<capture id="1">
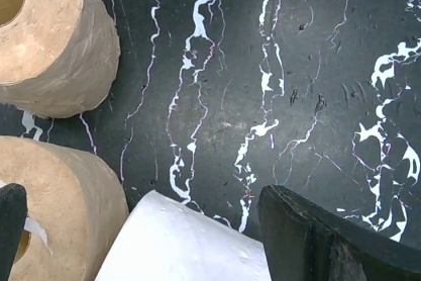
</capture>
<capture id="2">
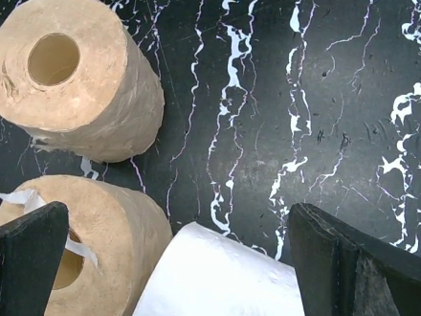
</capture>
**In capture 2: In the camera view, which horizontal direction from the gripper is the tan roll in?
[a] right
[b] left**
b

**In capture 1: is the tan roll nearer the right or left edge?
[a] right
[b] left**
b

